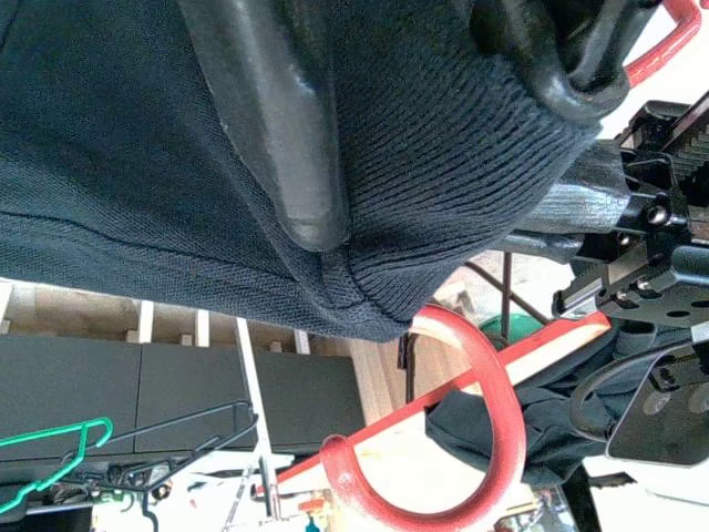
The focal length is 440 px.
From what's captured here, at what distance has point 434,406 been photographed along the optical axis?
644 mm

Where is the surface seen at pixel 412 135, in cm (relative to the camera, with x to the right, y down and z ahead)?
(0.9, -2.2, 6.8)

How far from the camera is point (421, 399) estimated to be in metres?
0.676

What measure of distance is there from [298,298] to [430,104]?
54 millimetres

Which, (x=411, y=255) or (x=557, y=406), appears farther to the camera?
(x=557, y=406)

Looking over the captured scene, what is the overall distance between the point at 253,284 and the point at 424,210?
0.050 meters

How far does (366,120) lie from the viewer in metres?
0.074

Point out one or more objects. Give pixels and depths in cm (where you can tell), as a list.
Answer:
- garment (110, 165): 10.7 cm
- red hook (509, 439)

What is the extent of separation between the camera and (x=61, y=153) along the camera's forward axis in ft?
0.352

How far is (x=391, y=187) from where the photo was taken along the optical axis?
0.073 meters

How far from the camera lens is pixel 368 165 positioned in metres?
0.075

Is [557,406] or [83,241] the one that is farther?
[557,406]

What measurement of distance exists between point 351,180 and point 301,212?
0.037 ft

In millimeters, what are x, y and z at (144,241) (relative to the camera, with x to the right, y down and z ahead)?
(-48, -8, 101)

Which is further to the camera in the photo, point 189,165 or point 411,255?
point 189,165

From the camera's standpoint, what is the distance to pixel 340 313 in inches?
3.66

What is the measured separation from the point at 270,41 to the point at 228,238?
1.95 inches

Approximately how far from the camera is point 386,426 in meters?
0.737
